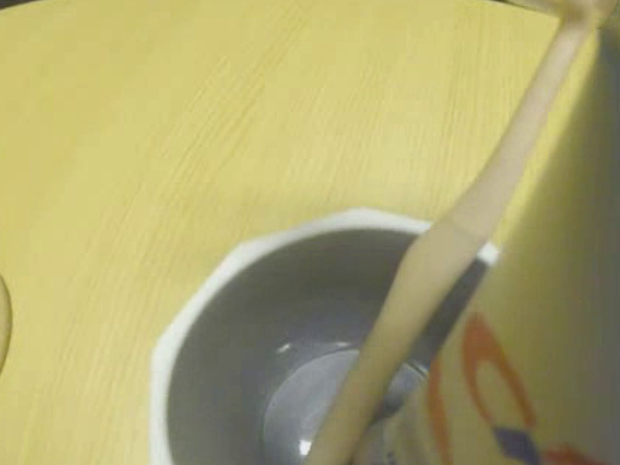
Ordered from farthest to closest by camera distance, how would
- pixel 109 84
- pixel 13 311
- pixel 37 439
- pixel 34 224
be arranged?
pixel 109 84, pixel 34 224, pixel 13 311, pixel 37 439

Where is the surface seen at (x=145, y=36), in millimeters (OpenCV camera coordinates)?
(-124, -172, 311)

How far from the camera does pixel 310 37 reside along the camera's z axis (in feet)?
0.946

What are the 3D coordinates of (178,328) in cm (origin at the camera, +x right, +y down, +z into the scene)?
(-2.4, 1.9, 8.2)

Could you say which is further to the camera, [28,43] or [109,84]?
[28,43]

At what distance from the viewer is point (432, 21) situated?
0.977ft

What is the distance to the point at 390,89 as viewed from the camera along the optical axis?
25.2cm

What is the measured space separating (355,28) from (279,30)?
5.0 centimetres

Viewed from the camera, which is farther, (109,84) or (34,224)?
(109,84)

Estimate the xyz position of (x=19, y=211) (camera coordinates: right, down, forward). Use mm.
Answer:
(-158, -22, 223)

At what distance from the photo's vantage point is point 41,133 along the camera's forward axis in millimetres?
258

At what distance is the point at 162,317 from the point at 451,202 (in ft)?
0.448

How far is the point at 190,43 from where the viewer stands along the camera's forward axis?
0.970 ft

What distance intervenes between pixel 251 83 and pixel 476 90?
127mm

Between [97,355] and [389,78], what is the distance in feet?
0.720

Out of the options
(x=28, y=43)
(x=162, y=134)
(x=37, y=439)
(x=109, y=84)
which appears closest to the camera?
(x=37, y=439)

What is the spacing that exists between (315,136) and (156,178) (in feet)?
0.267

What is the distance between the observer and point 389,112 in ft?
0.789

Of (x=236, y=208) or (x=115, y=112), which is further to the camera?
(x=115, y=112)

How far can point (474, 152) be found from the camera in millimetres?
222

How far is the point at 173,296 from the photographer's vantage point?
188 millimetres

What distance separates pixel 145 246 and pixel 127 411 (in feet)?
0.267

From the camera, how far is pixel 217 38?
29.6cm
